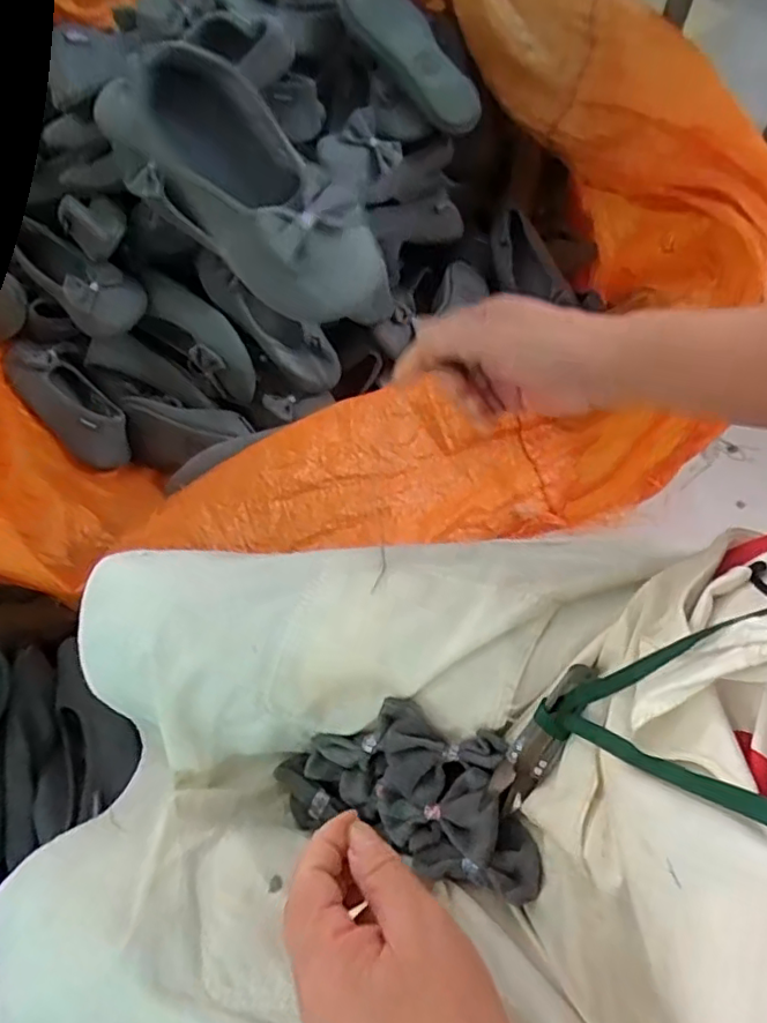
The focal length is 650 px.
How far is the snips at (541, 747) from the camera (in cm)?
37.4
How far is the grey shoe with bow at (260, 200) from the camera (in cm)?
47.5
